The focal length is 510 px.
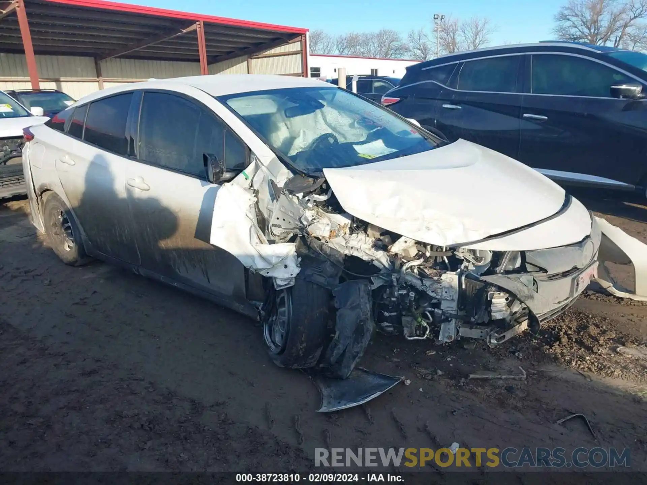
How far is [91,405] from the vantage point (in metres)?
2.99

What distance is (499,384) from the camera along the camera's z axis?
3021 mm

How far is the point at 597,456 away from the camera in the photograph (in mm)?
2449

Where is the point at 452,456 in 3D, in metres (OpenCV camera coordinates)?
(0.63, 1.05, 2.50)

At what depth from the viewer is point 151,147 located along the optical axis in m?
3.87

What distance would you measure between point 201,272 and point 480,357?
199 centimetres

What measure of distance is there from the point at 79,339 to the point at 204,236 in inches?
50.8

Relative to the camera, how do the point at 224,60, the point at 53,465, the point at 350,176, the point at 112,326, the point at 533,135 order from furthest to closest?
the point at 224,60, the point at 533,135, the point at 112,326, the point at 350,176, the point at 53,465

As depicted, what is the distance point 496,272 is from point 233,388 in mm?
1712

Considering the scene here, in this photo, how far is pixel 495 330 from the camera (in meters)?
2.94

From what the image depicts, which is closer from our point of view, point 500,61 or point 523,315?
point 523,315

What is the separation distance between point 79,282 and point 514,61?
553 centimetres

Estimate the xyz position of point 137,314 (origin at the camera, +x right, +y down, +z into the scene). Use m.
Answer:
(-1.51, 0.58, 4.11)

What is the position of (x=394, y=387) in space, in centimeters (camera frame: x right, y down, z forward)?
(42, 86, 303)

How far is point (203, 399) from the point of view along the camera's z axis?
3018 mm

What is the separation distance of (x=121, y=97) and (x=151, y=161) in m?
0.82

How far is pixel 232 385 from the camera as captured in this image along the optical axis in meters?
3.15

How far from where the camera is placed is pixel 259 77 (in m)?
4.27

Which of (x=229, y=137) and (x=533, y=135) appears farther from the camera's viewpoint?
(x=533, y=135)

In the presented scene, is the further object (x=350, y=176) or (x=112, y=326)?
(x=112, y=326)

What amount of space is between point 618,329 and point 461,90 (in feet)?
13.7

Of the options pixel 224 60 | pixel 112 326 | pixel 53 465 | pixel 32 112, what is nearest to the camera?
pixel 53 465

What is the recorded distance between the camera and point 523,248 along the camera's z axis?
2.81 meters
